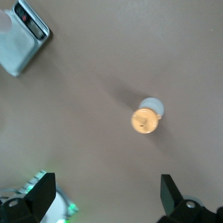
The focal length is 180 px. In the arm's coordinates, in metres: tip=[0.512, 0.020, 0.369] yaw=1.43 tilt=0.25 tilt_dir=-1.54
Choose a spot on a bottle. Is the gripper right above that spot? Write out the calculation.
Bottle: at (148, 118)
Where the gripper would land: (141, 125)
Error right in the image ~ 0.013 m
Error up in the image ~ 0.013 m
Image right, in the arm's axes = (cos(yaw), sin(yaw)) = (cos(1.43), sin(1.43)) = (0.140, 0.990)
Image up, in the arm's axes = (-sin(yaw), cos(yaw)) = (-0.990, 0.140)
Move = error right * image right + error up * image up = 0.013 * (0.140, 0.990) + 0.013 * (-0.990, 0.140) = (-0.011, 0.015) m
Goal = tip + move = (0.512, 0.020) + (-0.011, 0.015) = (0.501, 0.035) m
Distance to move = sqrt((-0.011)**2 + 0.015**2) = 0.019 m
Lined up (within 0.02 m)? 0.019 < 0.02, so yes
